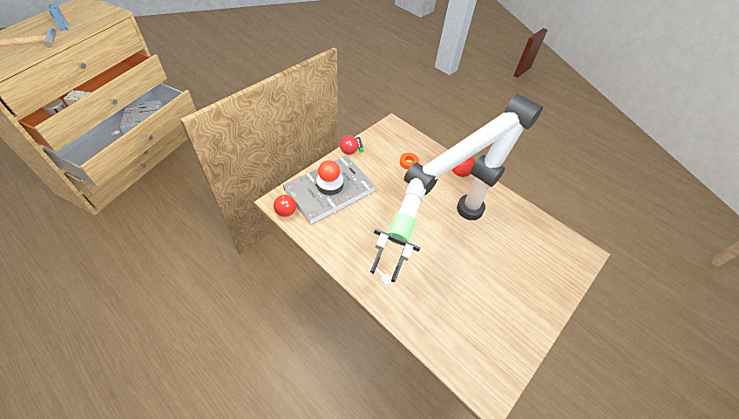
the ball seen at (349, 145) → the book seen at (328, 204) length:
0.25 meters.
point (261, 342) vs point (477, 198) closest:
Point (477, 198).
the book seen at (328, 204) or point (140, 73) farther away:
Point (140, 73).
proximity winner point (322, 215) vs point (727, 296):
Point (322, 215).
